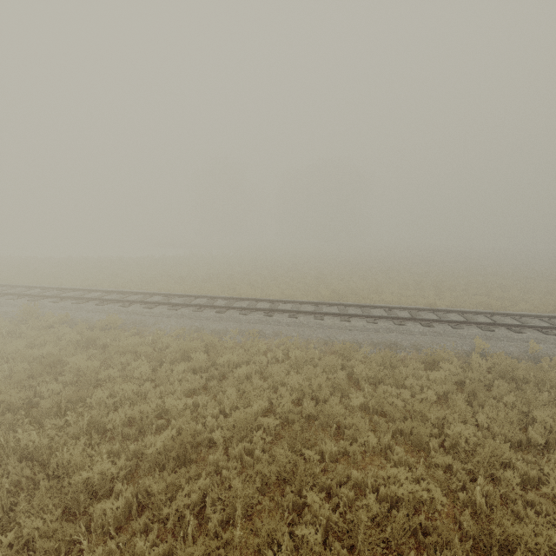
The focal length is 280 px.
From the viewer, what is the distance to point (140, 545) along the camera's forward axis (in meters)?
3.75

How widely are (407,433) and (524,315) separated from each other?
34.2 ft

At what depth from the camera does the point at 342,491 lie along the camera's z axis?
4.57 meters

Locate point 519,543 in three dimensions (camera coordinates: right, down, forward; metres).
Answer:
(3.49, 3.83, 4.02)

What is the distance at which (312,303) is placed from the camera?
13594mm

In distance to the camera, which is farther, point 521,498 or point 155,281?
point 155,281

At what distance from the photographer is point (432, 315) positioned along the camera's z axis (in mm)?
12453

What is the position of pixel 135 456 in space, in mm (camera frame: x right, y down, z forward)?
(-2810, 3532, 5500)

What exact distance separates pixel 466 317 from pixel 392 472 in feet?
32.2

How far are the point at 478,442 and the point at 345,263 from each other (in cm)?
2714

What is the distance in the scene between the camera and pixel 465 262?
34.0 m

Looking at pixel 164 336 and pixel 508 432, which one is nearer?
pixel 508 432

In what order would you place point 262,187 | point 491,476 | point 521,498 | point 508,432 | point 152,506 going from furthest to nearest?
1. point 262,187
2. point 508,432
3. point 491,476
4. point 521,498
5. point 152,506

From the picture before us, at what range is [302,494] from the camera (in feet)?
14.7

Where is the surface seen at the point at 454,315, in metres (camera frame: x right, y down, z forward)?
(7.95, 1.70, 12.50)

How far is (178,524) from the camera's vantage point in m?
4.08

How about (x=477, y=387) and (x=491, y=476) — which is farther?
(x=477, y=387)

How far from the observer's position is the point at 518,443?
19.5ft

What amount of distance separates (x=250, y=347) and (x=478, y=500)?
6.71 m

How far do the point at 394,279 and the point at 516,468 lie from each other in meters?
19.4

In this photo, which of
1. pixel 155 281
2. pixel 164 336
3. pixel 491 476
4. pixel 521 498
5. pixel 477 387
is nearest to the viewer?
pixel 521 498

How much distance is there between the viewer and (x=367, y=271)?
1005 inches
